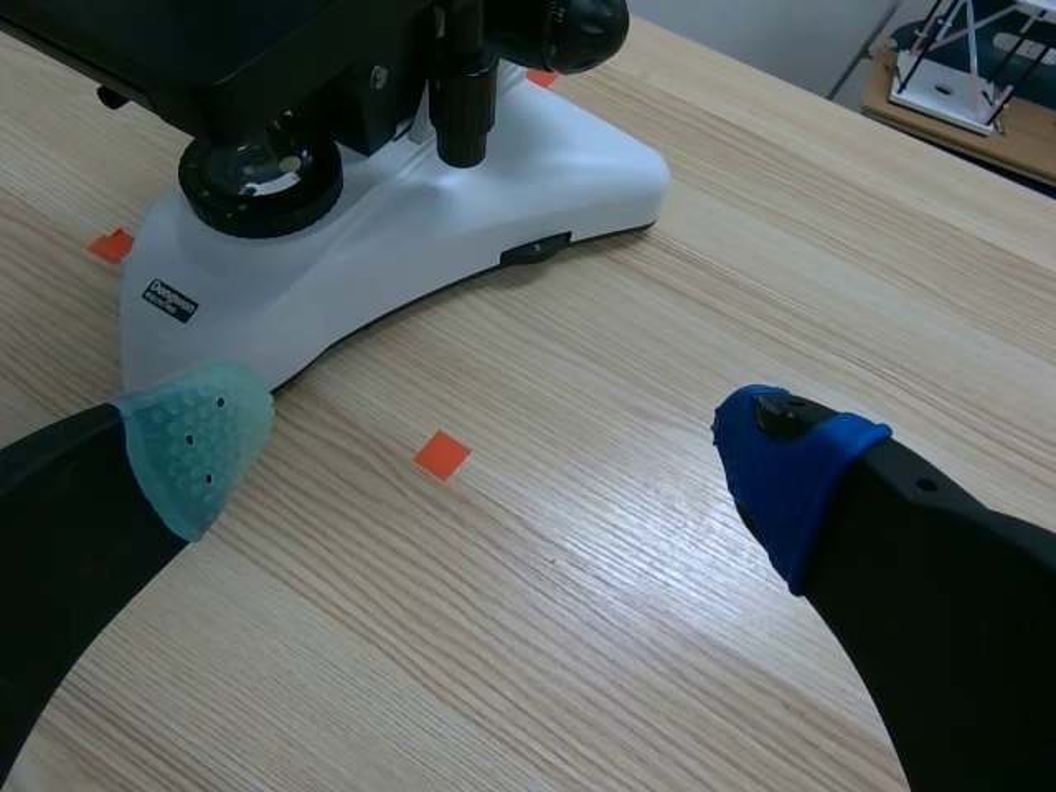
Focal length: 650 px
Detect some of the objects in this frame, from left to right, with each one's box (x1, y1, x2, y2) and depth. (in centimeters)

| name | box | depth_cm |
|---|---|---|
| white and black microscope | [0, 0, 670, 389] | 28.5 |
| orange tape square | [87, 228, 134, 264] | 34.0 |
| orange tape square | [414, 431, 470, 480] | 30.3 |
| white metal frame | [889, 0, 1056, 135] | 96.1 |

